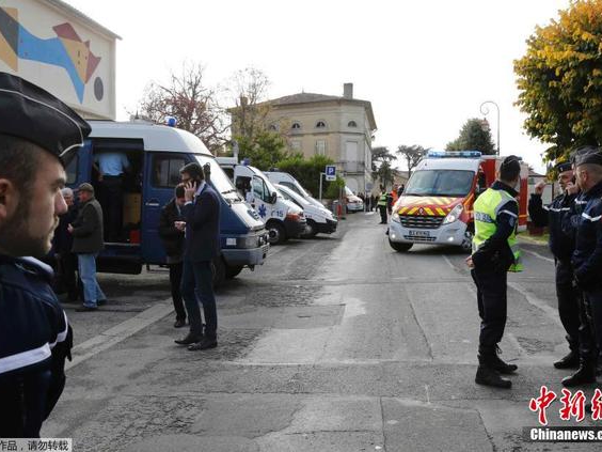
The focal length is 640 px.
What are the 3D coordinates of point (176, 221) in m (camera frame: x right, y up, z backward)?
(-1.56, 0.05, -8.08)

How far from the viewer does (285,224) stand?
1926cm

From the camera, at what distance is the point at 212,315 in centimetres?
699

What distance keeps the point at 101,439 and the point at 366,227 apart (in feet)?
83.4

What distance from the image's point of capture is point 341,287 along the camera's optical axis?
11.0 m

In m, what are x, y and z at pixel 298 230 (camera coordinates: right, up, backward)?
(-0.08, -0.13, -19.26)

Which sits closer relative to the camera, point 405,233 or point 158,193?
point 158,193

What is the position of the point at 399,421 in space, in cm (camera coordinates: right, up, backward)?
(69, -137, -449)

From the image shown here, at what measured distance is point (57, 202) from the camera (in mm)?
1466

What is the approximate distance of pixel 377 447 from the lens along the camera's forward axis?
4.03 meters

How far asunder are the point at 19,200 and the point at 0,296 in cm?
20

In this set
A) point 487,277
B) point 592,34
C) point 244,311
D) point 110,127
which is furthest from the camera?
point 592,34

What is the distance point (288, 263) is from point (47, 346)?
13.6m

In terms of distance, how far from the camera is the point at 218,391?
17.4 ft

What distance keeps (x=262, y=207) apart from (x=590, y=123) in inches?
363

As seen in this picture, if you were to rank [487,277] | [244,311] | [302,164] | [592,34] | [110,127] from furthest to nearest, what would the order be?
[302,164], [592,34], [110,127], [244,311], [487,277]

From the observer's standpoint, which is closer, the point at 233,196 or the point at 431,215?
the point at 233,196

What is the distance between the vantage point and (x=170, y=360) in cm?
640

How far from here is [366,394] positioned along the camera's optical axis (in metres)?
5.08

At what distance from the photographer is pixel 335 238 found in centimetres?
2245

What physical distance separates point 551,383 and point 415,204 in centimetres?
1115

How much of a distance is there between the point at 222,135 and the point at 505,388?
40.8m

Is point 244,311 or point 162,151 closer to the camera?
point 244,311
